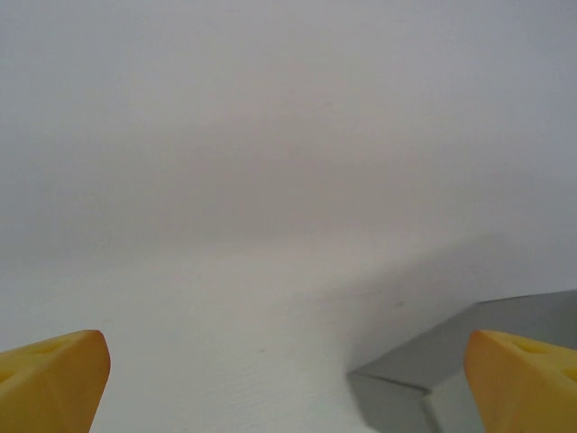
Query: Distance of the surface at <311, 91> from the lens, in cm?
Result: 35.9
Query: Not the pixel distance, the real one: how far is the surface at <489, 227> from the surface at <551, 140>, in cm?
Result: 16.1
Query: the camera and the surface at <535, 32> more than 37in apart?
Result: No
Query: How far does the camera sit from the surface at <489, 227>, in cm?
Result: 35.5
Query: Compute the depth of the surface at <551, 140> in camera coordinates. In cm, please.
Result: 41.5
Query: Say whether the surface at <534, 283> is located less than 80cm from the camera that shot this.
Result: Yes
